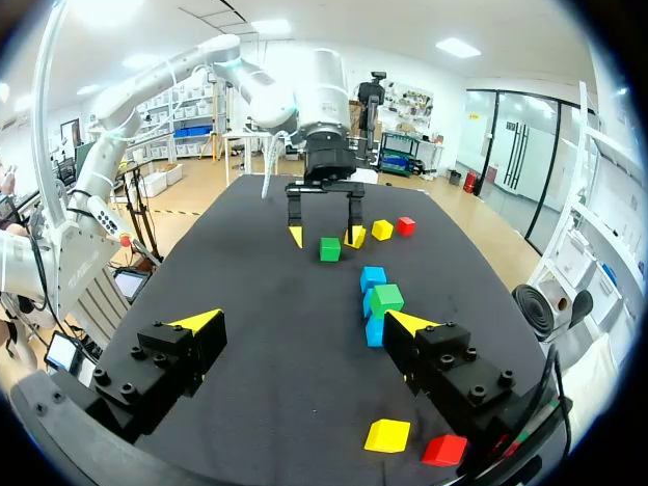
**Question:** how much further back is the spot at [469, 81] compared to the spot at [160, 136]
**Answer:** 0.93 m

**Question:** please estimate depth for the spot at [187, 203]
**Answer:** 2.10 m

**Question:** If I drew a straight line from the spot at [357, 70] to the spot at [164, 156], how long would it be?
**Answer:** 4.41 m

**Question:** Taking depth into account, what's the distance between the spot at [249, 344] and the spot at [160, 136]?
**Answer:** 3.42 m

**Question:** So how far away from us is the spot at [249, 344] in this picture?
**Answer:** 0.23 m

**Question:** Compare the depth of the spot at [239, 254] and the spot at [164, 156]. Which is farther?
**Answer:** the spot at [164, 156]

